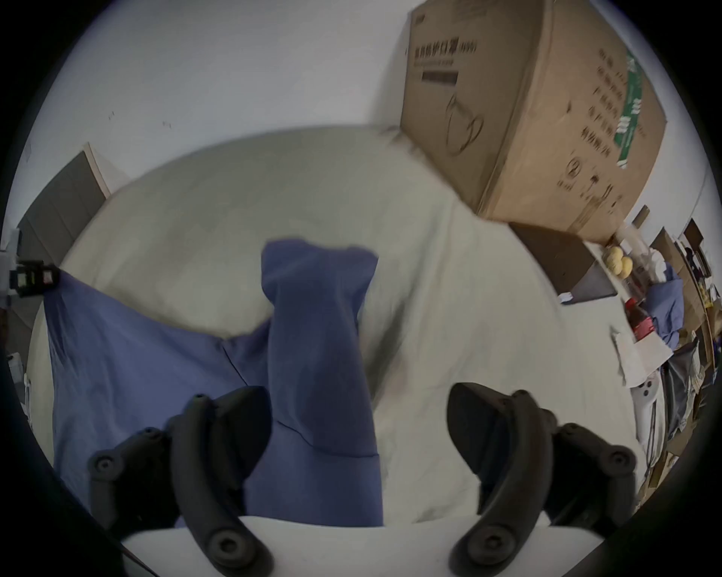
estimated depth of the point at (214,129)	53 cm
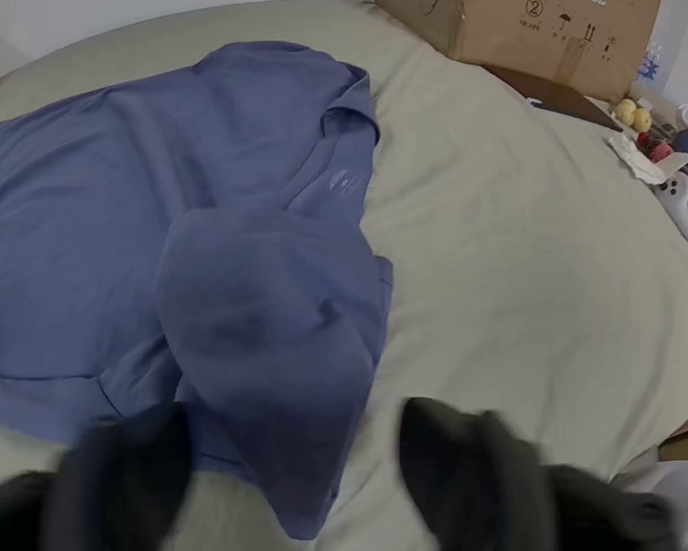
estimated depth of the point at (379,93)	34 cm
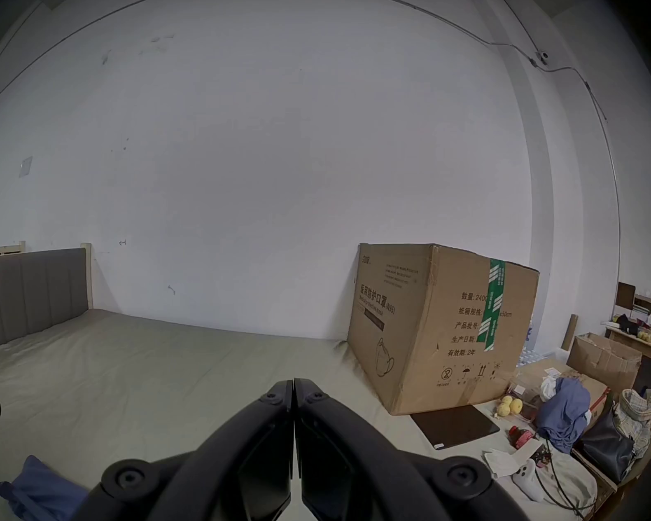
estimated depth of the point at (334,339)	116 cm
